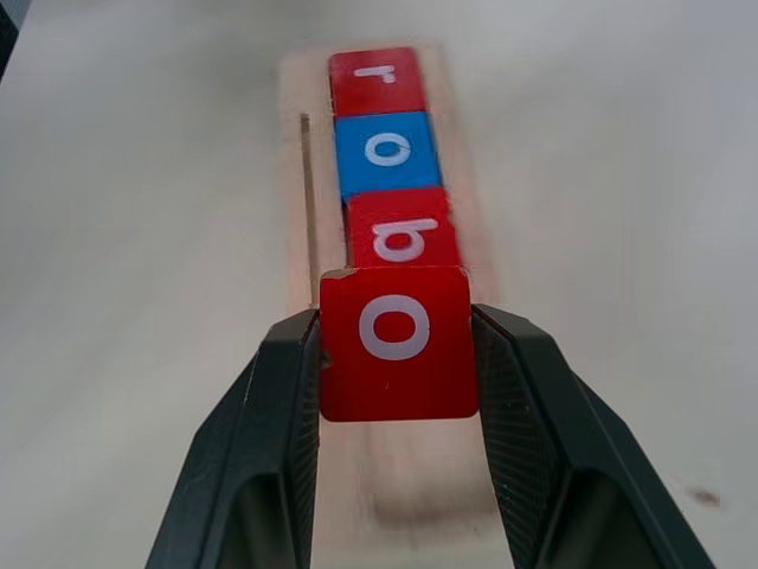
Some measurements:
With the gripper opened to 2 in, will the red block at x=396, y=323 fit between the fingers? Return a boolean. True
